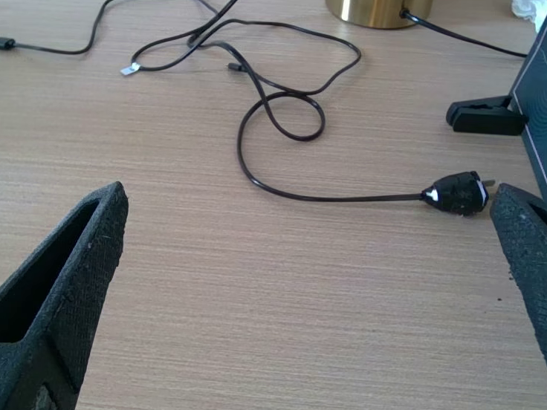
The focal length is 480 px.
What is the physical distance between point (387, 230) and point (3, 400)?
29.1 cm

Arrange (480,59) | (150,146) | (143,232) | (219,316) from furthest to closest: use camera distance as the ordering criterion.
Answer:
1. (480,59)
2. (150,146)
3. (143,232)
4. (219,316)

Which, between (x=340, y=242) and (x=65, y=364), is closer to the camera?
(x=65, y=364)

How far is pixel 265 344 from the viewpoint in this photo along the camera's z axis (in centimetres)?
27.5

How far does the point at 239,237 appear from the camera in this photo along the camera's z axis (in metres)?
0.33

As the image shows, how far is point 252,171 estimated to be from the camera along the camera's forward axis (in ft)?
1.20

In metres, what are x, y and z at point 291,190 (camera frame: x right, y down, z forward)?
(0.014, -0.010, 0.353)

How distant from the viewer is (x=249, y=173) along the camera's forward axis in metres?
0.36

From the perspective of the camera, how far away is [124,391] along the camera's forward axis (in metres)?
0.26

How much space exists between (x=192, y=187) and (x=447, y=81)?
259 millimetres

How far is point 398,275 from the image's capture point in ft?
1.01

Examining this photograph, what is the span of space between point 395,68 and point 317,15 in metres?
0.12

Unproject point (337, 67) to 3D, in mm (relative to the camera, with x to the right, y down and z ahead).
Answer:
(61, -130, 455)

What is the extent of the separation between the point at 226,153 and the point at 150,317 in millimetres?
147

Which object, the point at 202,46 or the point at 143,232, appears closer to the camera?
the point at 143,232

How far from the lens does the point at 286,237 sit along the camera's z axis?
326 mm

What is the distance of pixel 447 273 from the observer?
0.31m

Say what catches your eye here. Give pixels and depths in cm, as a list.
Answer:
- black power plug (456,193): 32.5 cm
